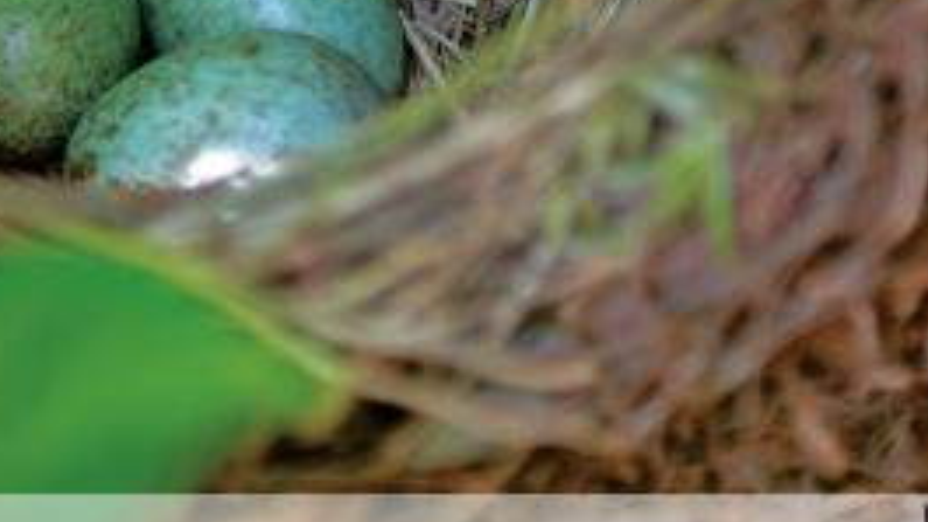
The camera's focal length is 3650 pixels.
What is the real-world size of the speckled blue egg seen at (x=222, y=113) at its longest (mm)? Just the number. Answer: 28
